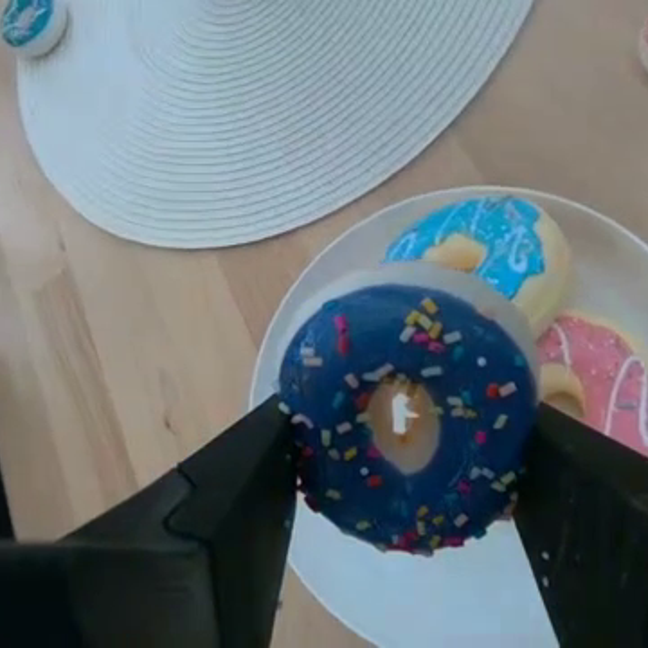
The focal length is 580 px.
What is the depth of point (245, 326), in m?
0.308
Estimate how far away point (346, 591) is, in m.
0.242
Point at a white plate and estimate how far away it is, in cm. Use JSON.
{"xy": [450, 600], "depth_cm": 23.7}
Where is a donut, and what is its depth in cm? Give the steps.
Pixel: (405, 387)
Edges: (407, 265), (407, 551)
Size in the image = 551 - 265 = 286 px
Actual size: about 4.5 cm
Distance from the camera = focal length * actual size / size in the image = 580 * 4.5 / 286 = 9.1 cm
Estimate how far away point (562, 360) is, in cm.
21.8
